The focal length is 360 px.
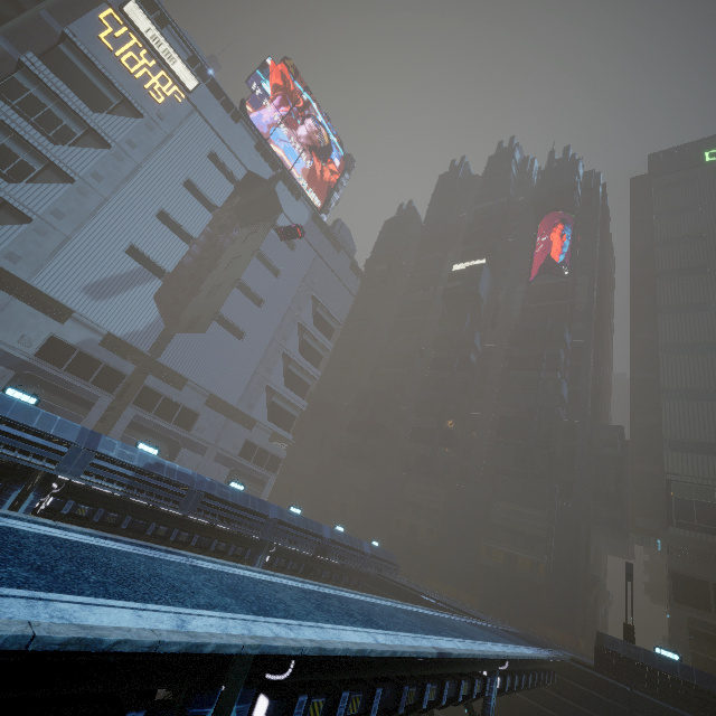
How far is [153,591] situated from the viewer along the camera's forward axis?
5.48 m

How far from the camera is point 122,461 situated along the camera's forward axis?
17.0m

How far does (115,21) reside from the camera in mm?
39844

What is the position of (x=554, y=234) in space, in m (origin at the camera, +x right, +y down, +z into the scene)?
(33.49, -21.09, 61.06)

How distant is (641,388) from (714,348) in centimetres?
807

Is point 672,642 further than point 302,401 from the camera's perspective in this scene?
No

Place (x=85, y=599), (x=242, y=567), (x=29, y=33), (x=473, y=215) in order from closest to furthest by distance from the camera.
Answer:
(x=85, y=599) < (x=242, y=567) < (x=29, y=33) < (x=473, y=215)

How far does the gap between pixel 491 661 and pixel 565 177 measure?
235 ft

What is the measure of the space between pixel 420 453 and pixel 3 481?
41.7m

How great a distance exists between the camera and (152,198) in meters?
42.4

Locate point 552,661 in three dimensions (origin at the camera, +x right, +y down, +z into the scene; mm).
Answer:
(11081, 17340, 20438)

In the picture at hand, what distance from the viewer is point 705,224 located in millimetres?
48438

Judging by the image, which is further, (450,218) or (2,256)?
(450,218)

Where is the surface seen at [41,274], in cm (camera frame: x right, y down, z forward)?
(-3046, -803, 3450)

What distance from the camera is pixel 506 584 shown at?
1480 inches

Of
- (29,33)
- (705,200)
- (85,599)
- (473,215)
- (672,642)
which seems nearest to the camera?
(85,599)

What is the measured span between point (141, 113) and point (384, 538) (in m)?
60.7

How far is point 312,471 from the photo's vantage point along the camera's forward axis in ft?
203

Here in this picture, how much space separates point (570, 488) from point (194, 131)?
63.4 meters

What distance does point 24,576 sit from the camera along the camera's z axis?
427 cm

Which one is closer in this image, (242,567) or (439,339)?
(242,567)

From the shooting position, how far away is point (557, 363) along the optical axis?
4556 cm

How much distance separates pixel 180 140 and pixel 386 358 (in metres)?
44.6
